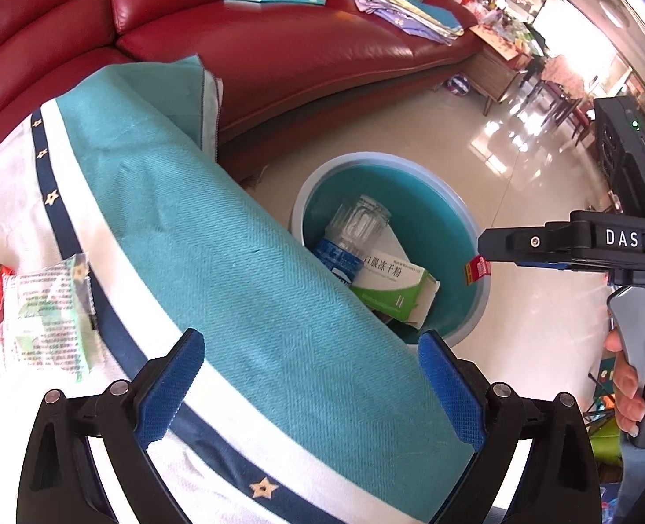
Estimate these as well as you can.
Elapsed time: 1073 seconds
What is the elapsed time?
1073 seconds
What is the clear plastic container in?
The clear plastic container is in the round bin, next to a green-and-white box.
Tell me how far into the scene the tablecloth at column 238, row 281 sits, measured from the camera. Use centimeters.
Looks like 15.4 cm.
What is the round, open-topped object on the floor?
It is a bin or bucket.
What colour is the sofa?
Dark red
